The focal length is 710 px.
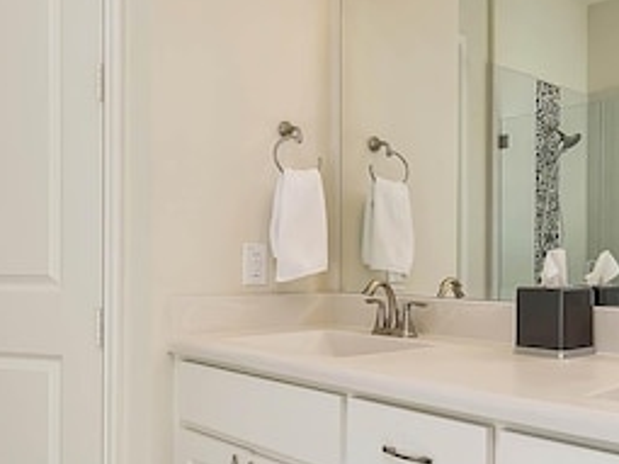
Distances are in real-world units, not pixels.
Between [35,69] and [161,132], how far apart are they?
16.6 inches

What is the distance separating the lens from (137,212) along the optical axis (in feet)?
6.21

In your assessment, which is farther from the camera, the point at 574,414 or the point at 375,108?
the point at 375,108

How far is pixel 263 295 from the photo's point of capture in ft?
6.89

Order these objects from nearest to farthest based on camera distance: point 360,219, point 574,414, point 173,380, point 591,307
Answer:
point 574,414 < point 591,307 < point 173,380 < point 360,219

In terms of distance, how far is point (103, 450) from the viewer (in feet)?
6.19

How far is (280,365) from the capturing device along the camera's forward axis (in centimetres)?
146

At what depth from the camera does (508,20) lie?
1802mm

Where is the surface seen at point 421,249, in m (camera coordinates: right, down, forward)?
(0.33, 0.05, 2.03)

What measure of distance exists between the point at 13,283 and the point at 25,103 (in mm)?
485

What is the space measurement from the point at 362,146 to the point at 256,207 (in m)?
0.39

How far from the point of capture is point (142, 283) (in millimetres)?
1863

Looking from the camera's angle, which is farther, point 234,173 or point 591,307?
point 234,173

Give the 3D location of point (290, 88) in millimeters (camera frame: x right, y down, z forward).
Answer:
(-48, -429, 2206)

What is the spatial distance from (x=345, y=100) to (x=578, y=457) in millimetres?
1563

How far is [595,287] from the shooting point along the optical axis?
1.54 metres

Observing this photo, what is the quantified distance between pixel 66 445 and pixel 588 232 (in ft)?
4.73

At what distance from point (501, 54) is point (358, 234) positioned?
0.70 metres

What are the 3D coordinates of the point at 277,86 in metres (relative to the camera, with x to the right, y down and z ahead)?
(-0.08, -0.43, 2.17)

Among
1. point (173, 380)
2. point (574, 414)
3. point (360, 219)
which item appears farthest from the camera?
point (360, 219)

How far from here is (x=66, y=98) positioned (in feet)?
6.54

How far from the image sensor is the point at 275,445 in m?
1.47

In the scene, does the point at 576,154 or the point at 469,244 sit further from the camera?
the point at 469,244
